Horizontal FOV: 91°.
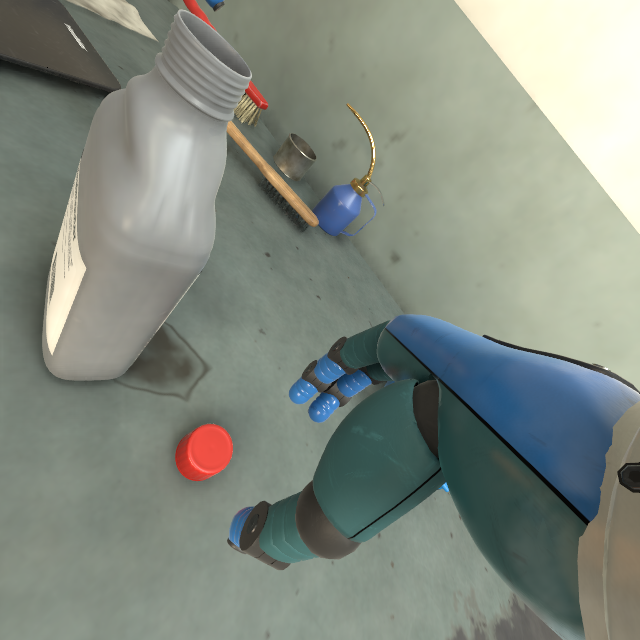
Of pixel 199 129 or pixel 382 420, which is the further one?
pixel 199 129

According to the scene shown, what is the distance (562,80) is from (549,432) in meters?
0.716

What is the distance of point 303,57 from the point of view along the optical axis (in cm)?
69.2

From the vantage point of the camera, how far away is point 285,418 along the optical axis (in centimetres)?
33.5

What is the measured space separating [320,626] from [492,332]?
608mm

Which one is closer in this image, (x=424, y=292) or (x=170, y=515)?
(x=170, y=515)

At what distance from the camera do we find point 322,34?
660 millimetres

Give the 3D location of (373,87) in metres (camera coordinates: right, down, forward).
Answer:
(0.111, -0.483, 0.644)

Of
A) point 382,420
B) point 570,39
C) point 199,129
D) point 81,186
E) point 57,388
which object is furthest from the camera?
point 570,39

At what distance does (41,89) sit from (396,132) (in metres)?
0.576

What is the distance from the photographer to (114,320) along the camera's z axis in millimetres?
174

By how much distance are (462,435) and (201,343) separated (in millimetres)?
290

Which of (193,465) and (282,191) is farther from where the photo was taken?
(282,191)

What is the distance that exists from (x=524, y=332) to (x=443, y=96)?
494 millimetres

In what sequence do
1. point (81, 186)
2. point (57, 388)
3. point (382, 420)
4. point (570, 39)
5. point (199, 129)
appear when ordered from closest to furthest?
point (382, 420) → point (199, 129) → point (81, 186) → point (57, 388) → point (570, 39)

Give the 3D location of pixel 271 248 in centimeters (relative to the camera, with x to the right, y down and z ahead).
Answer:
(-7.6, -11.2, 48.7)

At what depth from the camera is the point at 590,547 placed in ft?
0.142

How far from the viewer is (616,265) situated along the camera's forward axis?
21.54 inches

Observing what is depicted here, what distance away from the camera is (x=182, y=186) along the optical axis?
0.141 m

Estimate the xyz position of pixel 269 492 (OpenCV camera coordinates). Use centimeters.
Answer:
(-4.6, 15.6, 28.0)

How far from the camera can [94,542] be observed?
7.47 inches

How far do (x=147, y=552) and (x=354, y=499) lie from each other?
7.96 inches

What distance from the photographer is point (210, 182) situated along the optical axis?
15.0cm
